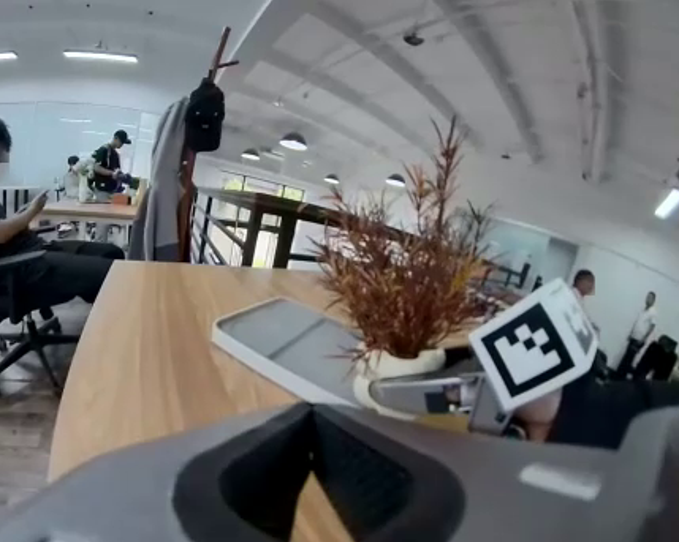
How much distance separates the camera from the surface at (287, 400)? Reply in plain English. The depth of the surface at (287, 400) is 278 mm.
How much distance separates the camera from the surface at (298, 109)? Reply in plain English. The depth of the surface at (298, 109) is 5217 mm.
How much distance separates the camera from the surface at (198, 335)? Reply in plain English. The depth of the surface at (198, 335) is 343 mm.
